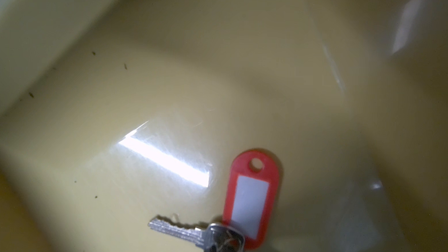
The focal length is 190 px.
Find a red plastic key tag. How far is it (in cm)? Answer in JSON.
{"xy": [252, 186], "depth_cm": 9.3}
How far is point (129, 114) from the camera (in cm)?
9.7
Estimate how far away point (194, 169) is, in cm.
9.9
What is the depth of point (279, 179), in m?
0.092
